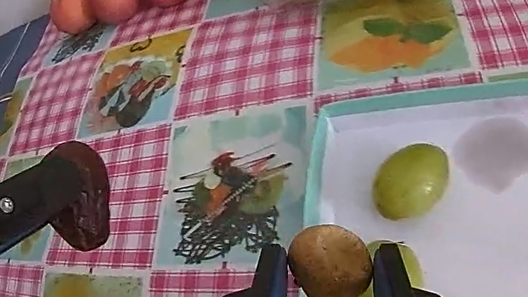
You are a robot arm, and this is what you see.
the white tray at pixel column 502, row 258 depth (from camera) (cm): 22
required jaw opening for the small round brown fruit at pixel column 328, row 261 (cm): 2
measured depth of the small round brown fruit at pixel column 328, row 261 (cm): 11
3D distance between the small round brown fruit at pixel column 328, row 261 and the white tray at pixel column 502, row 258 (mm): 151
